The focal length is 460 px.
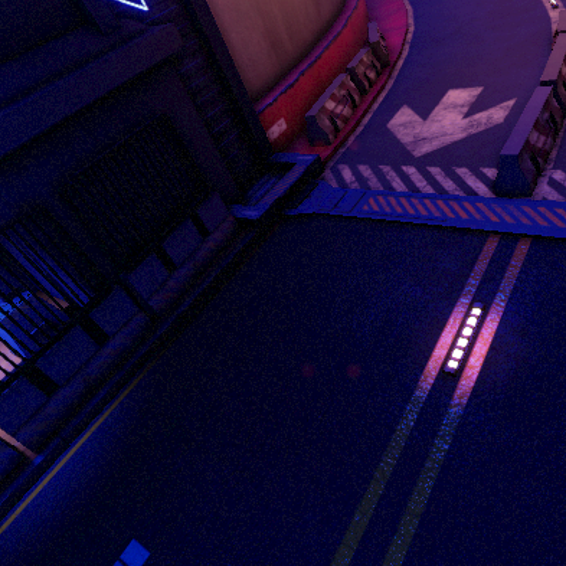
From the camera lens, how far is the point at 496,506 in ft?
15.1

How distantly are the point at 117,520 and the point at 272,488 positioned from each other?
2.11 metres

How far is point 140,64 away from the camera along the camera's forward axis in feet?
26.9

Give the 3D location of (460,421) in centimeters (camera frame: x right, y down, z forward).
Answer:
(208, 159, 533)

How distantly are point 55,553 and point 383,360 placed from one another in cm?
475

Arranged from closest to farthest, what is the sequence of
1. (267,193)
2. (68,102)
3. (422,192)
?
(68,102) → (422,192) → (267,193)

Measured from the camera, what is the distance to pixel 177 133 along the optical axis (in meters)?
8.61

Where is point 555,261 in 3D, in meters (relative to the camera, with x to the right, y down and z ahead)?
(3.99, -0.32, 6.32)

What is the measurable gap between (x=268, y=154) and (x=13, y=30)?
5.66m

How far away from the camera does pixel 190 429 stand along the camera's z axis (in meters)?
6.91

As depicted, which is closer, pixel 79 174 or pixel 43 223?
pixel 79 174

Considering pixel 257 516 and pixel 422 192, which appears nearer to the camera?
pixel 257 516

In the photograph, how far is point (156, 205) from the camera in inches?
367

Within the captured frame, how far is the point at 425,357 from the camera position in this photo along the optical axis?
20.1ft

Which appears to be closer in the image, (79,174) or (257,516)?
(257,516)

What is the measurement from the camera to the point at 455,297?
260 inches

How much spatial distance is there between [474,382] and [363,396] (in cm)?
142

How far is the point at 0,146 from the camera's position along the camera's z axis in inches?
276

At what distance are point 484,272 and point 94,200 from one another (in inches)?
246

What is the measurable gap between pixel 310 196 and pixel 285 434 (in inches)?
216

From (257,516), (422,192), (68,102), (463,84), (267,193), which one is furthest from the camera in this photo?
(463,84)

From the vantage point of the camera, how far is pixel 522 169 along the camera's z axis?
7.20 meters

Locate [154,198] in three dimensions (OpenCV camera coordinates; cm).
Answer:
(-246, -171, 926)
